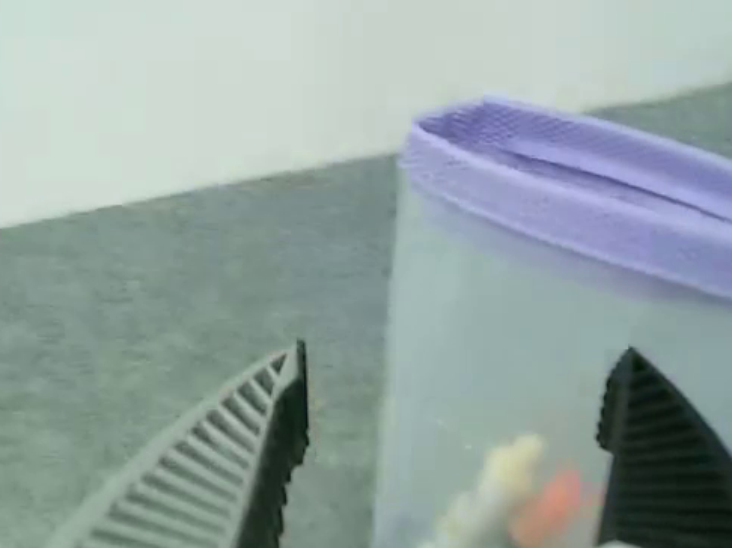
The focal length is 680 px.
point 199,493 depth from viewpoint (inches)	3.4
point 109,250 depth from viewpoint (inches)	18.1
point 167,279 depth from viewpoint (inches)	17.3
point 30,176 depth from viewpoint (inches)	18.6
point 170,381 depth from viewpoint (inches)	14.5
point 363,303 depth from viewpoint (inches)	16.6
